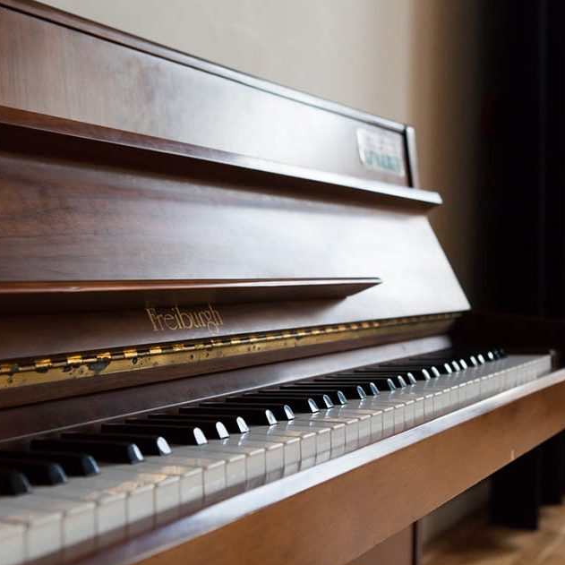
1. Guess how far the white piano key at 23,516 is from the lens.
About 658mm.
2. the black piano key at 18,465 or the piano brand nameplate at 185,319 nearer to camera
The black piano key, by the look of it.
